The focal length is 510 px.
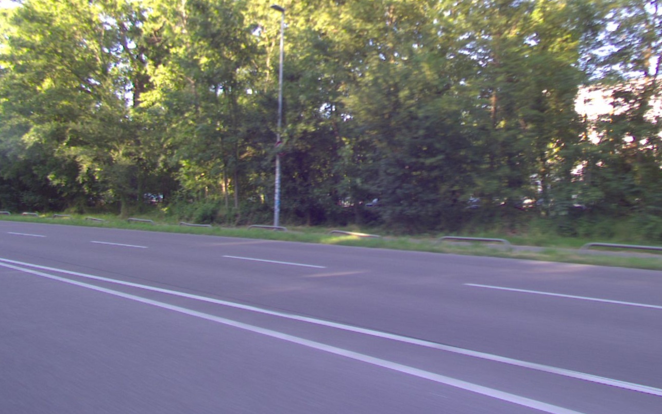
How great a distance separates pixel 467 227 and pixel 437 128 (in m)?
5.65

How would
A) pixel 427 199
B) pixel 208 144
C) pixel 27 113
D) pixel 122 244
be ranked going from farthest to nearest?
pixel 27 113 → pixel 208 144 → pixel 427 199 → pixel 122 244

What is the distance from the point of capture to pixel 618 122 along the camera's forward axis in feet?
48.8

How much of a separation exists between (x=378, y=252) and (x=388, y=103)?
18.2 ft

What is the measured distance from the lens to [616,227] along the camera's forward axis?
45.7ft

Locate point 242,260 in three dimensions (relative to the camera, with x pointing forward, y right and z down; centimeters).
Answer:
(1108, -182, 109)

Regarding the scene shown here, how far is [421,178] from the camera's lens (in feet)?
55.9

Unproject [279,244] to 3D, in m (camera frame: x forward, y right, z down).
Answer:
(14.46, -1.40, 0.99)

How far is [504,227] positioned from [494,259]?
216 inches

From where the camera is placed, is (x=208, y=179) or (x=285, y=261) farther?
(x=208, y=179)

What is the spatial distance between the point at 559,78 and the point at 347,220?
33.3 feet

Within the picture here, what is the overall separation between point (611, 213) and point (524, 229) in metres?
2.50

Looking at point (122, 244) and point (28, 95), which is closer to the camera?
point (122, 244)

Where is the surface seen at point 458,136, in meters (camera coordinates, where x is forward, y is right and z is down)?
(18.80, 4.80, -2.56)

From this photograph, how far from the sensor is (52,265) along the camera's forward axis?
10962mm

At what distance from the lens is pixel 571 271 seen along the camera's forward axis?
8837mm

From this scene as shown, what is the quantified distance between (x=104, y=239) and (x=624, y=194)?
52.3 feet

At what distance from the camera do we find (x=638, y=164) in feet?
48.4

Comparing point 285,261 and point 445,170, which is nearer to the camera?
point 285,261

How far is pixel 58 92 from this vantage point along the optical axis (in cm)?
3688

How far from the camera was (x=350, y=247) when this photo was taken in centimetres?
1338

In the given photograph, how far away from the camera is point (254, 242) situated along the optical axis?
15.2 m

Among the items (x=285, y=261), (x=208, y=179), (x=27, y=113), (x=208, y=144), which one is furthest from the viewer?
(x=27, y=113)
